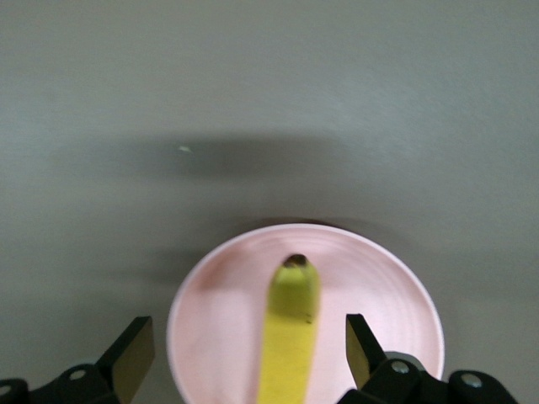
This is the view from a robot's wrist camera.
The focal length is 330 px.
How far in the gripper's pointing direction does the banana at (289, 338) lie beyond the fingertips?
7.6 centimeters
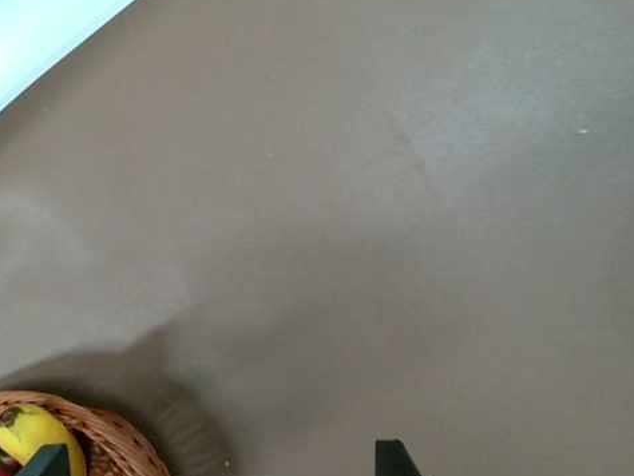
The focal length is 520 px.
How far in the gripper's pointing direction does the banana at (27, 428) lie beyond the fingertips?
18.1 centimeters
